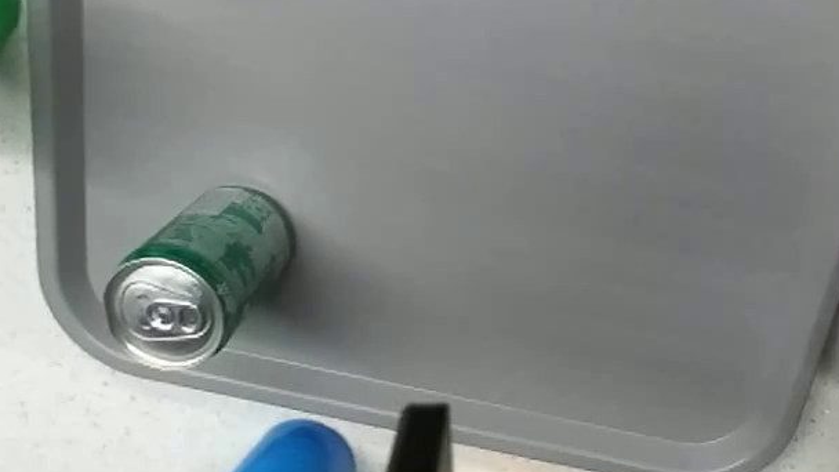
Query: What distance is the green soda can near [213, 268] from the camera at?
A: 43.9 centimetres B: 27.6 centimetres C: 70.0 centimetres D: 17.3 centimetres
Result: A: 43.9 centimetres
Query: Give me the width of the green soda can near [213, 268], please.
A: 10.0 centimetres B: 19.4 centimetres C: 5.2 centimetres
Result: C: 5.2 centimetres
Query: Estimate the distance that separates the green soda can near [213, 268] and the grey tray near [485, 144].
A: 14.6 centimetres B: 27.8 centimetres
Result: A: 14.6 centimetres
